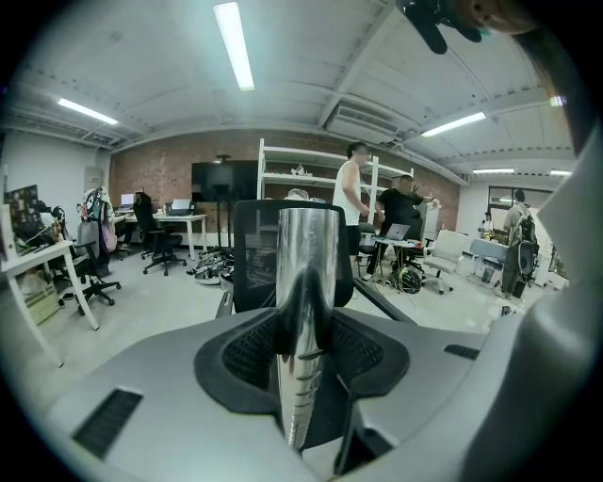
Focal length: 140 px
Query: From this vantage point, how far off is the spot at 297,184?
A. 515cm B. 912cm C. 291cm
Result: C. 291cm
Query: Farther one, the spot at 307,181 or the spot at 424,214?
A. the spot at 424,214 B. the spot at 307,181
Result: A. the spot at 424,214
Query: What distance separates the spot at 271,291 from the camera?
A. 53cm B. 89cm C. 148cm
Result: A. 53cm
Query: The spot at 177,312 — depth?
A. 400cm B. 208cm C. 109cm
Result: C. 109cm
Query: Give the depth of the spot at 369,174 relative to the camera.
A. 65cm B. 180cm C. 109cm D. 300cm
Result: D. 300cm
Query: depth of the spot at 413,257
A. 471cm B. 1805cm C. 922cm D. 241cm
Result: D. 241cm
Query: Between the spot at 297,184 and the spot at 307,181, what's the distance?
A. 83cm B. 156cm C. 44cm
Result: C. 44cm
